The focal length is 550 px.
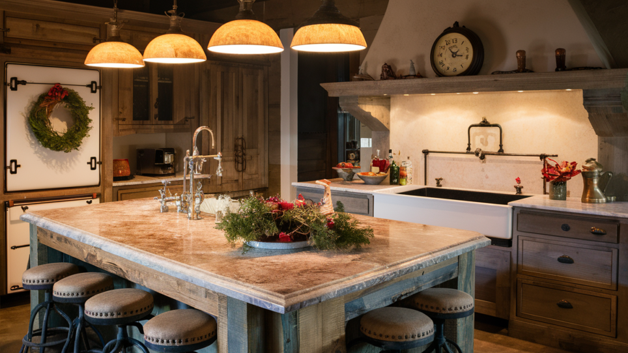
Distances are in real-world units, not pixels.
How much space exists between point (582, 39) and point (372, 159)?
206 cm

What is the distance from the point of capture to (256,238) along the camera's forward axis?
91.4 inches

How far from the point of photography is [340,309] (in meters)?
2.04

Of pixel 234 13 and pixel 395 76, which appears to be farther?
pixel 234 13

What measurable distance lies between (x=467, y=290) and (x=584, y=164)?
6.28 ft

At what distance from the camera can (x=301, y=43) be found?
92.9 inches

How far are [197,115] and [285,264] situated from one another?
409cm

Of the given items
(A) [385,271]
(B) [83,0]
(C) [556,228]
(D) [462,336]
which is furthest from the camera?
(B) [83,0]

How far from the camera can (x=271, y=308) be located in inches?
67.8

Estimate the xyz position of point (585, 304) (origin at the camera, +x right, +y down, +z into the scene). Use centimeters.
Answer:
(175, 83, 354)

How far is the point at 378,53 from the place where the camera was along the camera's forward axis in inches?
195

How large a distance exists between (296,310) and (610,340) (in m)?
2.60

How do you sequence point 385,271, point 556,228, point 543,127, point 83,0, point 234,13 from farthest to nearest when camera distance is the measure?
1. point 234,13
2. point 83,0
3. point 543,127
4. point 556,228
5. point 385,271

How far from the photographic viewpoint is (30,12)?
4.55m

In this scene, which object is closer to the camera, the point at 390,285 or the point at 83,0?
the point at 390,285

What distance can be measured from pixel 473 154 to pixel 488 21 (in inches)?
43.0

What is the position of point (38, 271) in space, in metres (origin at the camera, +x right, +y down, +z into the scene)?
(-1.53, 0.53, 3.05)

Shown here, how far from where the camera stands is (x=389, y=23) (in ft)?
15.9

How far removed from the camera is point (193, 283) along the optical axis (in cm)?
208

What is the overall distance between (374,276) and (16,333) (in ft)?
10.2

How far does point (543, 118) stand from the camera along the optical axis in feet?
14.0

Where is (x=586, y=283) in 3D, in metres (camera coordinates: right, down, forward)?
(1.75, 0.69, 3.52)
